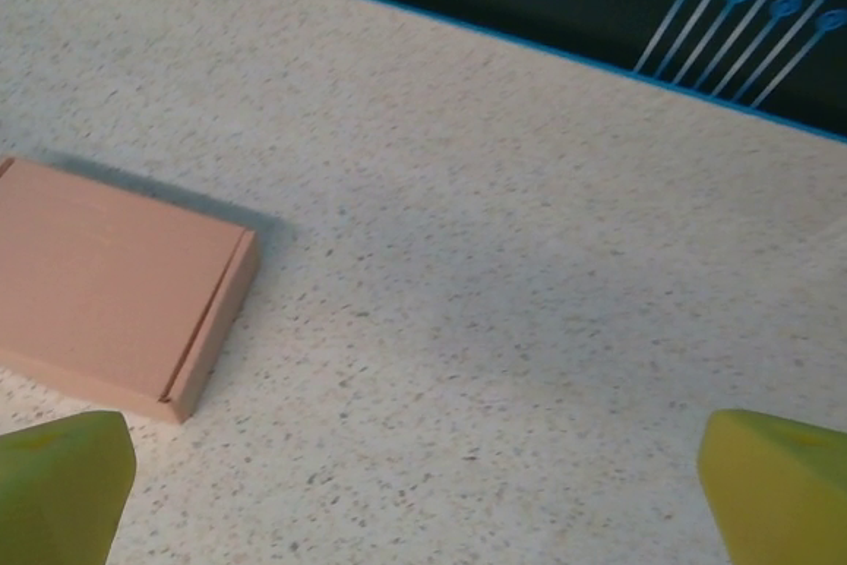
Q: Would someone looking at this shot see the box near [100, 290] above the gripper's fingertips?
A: Yes.
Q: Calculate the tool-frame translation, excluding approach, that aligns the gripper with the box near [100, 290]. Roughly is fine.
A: 16 cm left and 9 cm down.
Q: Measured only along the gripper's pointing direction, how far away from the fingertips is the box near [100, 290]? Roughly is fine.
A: Approx. 18 cm.
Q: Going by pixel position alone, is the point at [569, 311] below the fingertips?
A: No.
